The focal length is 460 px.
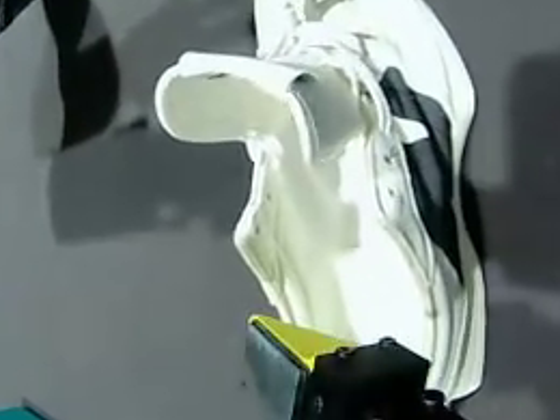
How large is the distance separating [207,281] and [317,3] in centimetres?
22.8

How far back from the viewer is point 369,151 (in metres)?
0.172

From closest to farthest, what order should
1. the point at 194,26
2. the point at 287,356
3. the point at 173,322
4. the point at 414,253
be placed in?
1. the point at 287,356
2. the point at 414,253
3. the point at 194,26
4. the point at 173,322

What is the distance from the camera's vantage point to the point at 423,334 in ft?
0.585

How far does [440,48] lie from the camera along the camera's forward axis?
224 millimetres

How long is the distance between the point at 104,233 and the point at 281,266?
0.979 feet

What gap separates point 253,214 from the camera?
0.610ft

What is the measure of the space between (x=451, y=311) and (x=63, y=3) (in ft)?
1.790

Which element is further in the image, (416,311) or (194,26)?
(194,26)

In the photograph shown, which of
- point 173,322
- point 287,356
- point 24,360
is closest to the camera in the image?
point 287,356

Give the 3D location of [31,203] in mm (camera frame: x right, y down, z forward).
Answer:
(-326, -5, 539)

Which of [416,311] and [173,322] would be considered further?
[173,322]

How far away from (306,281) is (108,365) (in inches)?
12.86

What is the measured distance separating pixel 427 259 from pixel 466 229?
9.2 centimetres

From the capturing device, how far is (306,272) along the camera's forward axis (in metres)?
0.208

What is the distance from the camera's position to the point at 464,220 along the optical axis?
24.9cm

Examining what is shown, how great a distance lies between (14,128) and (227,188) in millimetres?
419

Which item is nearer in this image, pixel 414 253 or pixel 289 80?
pixel 289 80

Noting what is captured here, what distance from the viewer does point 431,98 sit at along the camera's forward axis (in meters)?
0.214

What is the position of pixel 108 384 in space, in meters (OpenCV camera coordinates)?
(-0.169, 0.192, 0.442)

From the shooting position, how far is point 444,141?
215mm

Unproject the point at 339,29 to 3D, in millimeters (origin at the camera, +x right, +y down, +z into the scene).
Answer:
(34, -85, 212)

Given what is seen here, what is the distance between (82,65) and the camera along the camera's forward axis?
459 mm
